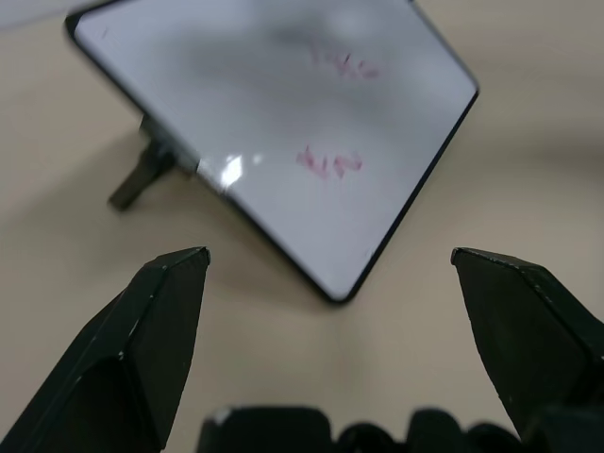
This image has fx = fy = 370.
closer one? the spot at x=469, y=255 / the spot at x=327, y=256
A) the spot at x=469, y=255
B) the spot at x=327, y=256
A
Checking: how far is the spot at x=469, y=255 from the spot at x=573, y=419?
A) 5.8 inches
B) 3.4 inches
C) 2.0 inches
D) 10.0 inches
C
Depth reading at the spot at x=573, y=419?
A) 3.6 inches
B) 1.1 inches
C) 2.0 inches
C
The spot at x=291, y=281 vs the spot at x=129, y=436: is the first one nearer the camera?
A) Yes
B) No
B
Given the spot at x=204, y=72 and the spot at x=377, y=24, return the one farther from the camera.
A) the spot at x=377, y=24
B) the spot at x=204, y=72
A
